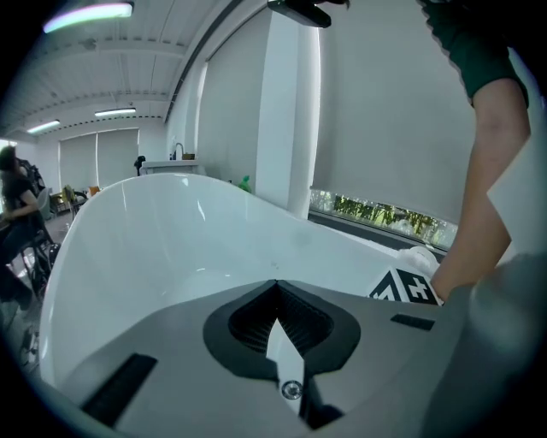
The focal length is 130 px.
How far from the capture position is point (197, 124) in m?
1.357

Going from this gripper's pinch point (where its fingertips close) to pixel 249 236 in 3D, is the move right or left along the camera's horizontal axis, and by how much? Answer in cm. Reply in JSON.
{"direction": "left", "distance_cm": 11.3}

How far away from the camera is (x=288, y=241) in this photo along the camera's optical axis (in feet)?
1.382

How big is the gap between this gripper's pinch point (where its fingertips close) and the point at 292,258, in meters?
0.321

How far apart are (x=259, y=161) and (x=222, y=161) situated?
721 millimetres

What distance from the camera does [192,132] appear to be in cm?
137.1

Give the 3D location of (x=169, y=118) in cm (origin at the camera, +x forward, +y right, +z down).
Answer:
(228.1, -270.9, -259.0)

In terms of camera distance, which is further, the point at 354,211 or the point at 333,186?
the point at 354,211

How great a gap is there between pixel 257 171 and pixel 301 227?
0.340 metres

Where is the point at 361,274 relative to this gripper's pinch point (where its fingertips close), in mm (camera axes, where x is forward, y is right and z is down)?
(175, 220, 92)

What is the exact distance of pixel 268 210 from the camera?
0.467 m

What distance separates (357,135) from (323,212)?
16.12 inches

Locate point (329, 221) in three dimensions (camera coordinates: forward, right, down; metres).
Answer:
(0.616, 0.274, 0.013)

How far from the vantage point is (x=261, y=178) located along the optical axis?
0.562 m

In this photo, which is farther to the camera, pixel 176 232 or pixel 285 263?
pixel 176 232

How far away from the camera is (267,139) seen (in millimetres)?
495

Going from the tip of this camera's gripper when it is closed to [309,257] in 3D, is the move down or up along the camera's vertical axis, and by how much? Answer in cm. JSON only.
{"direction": "down", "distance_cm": 6.7}

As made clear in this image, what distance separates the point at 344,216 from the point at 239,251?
57.2cm

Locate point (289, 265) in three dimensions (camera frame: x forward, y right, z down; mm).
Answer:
(429, 51, 163)

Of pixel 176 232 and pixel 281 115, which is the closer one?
pixel 281 115

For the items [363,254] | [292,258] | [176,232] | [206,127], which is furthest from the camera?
[206,127]

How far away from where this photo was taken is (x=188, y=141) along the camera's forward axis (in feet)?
4.558

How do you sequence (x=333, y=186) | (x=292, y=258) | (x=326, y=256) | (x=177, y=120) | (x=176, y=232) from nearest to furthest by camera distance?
(x=326, y=256) < (x=292, y=258) < (x=333, y=186) < (x=176, y=232) < (x=177, y=120)

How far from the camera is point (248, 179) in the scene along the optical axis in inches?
29.16

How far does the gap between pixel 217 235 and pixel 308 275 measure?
50.1 centimetres

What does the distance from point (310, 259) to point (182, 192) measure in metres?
0.709

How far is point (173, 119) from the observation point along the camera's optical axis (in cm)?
191.3
